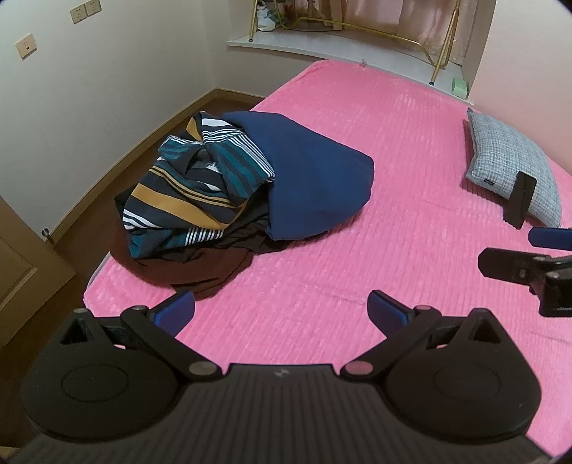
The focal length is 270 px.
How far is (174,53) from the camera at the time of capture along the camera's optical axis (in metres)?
1.261

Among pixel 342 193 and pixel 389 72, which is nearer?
pixel 342 193

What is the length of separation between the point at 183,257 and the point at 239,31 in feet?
5.203

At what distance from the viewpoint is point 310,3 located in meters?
1.342

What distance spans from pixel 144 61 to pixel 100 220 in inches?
37.00

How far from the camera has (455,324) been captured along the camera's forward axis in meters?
0.078

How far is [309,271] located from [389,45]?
1639mm

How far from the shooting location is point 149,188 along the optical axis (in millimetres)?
481

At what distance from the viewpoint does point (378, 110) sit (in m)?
0.854

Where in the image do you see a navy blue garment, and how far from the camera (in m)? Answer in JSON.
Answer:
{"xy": [315, 182], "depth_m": 0.525}

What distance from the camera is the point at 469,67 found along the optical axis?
1000mm

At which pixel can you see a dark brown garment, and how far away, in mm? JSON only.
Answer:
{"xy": [193, 268], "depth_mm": 502}

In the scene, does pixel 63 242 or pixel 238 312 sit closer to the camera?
pixel 238 312

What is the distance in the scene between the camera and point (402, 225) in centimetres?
59.0

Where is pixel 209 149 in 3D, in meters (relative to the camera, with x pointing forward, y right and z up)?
(0.453, -0.130, 0.147)

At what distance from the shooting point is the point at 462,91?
0.966 metres

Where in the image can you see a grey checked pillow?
(511, 164)

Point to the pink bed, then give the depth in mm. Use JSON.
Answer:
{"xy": [411, 150], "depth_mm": 737}

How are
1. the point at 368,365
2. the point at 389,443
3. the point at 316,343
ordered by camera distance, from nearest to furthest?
the point at 389,443 < the point at 368,365 < the point at 316,343

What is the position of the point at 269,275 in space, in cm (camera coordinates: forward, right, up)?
(53.1, -2.5, -8.8)

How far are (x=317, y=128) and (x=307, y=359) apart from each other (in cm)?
65.2
